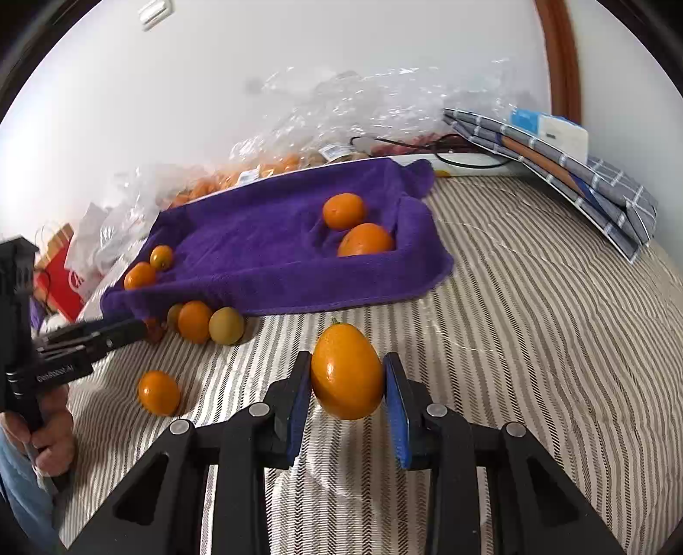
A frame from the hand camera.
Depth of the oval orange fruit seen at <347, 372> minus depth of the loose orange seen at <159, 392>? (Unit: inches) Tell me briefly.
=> Something like -1.4 inches.
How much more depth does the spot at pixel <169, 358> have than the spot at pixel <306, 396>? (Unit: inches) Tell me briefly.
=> That's about 3.5 inches.
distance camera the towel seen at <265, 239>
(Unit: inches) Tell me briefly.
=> Its depth is about 10.8 inches.
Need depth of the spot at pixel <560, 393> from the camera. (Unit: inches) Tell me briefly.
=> Its depth is about 3.9 inches.
